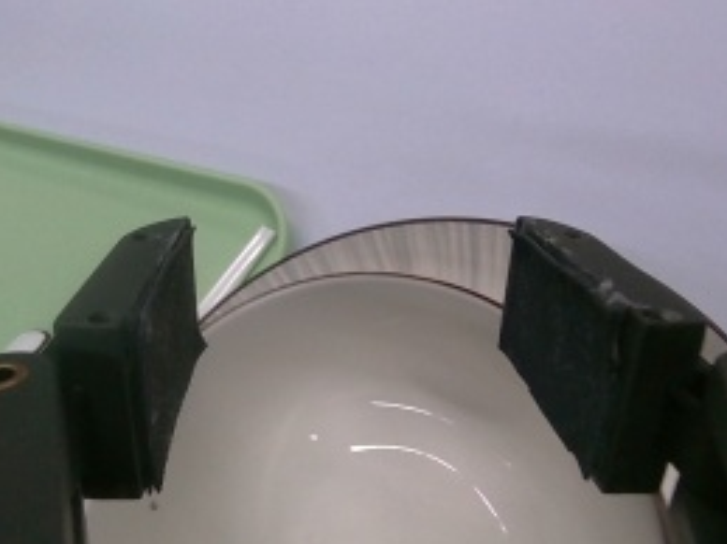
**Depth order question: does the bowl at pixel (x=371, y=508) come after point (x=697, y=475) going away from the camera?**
Yep

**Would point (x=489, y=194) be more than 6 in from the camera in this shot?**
Yep

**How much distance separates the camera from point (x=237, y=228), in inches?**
Approximately 9.7 in

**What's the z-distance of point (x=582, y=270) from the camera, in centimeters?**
Approximately 8.8 cm

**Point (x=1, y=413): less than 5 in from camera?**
Yep

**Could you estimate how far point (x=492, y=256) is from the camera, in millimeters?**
Approximately 188 mm

